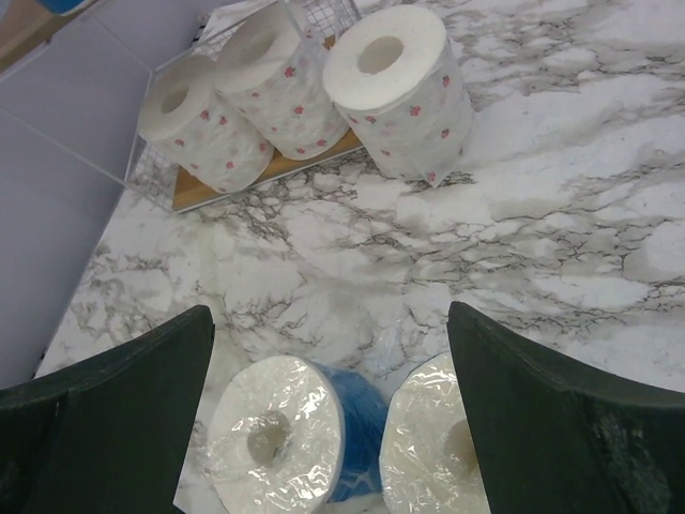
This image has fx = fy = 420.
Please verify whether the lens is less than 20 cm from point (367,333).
No.

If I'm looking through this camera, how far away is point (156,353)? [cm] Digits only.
10.4

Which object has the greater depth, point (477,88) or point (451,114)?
point (477,88)

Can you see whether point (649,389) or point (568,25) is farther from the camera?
point (568,25)

